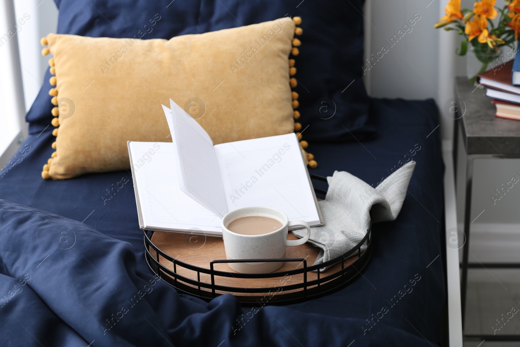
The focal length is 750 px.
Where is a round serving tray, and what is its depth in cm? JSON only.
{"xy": [254, 289], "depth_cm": 100.1}
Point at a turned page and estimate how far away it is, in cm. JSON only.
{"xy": [196, 161], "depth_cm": 115.3}
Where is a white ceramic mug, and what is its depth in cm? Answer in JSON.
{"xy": [259, 241], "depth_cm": 100.8}
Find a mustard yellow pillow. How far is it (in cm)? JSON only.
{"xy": [160, 73], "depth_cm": 140.5}
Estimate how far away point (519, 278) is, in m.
1.850
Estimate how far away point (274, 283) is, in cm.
102.2
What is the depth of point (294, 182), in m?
1.218
